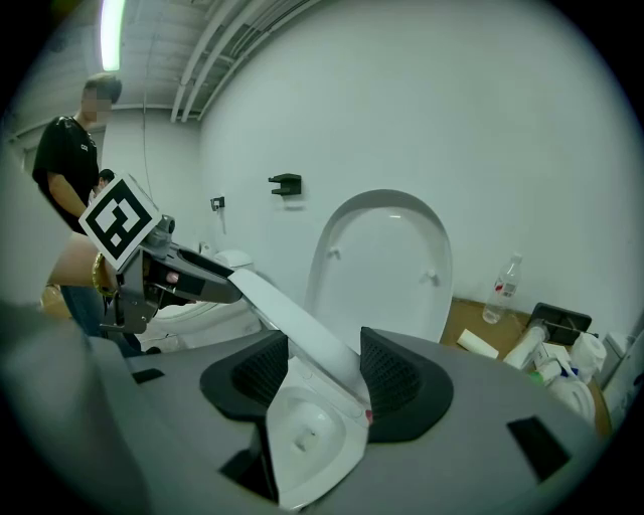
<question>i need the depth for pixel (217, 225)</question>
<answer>About 1.616 metres</answer>
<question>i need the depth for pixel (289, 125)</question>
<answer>About 0.688 metres</answer>
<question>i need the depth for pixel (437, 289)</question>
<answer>About 0.267 metres</answer>
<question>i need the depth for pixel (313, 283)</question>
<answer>About 0.460 metres</answer>
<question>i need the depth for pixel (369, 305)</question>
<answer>About 0.374 metres</answer>
